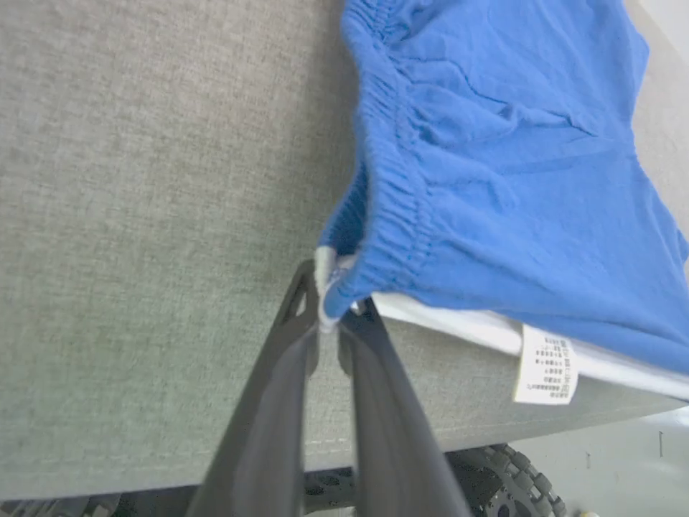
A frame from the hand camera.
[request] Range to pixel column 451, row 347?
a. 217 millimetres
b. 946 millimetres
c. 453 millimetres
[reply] a
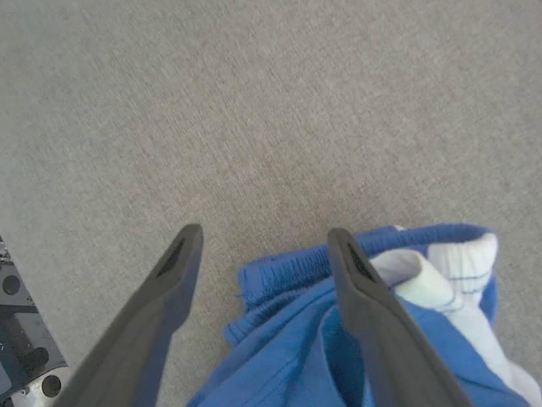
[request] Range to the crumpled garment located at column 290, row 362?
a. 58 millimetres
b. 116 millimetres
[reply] b
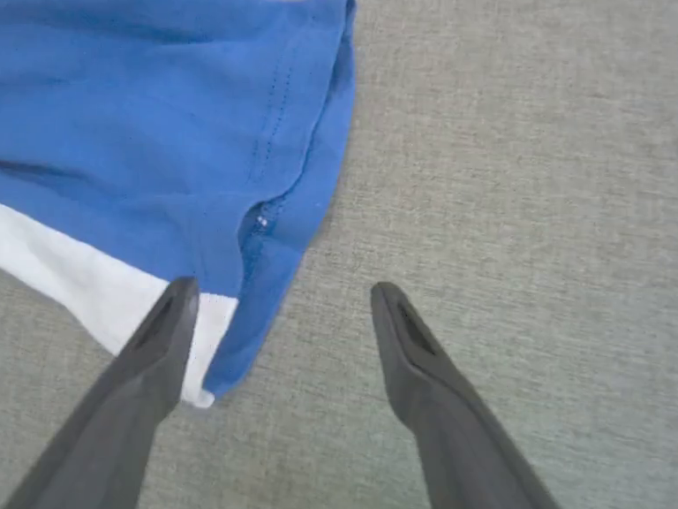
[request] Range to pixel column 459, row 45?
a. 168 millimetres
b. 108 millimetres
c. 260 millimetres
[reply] a
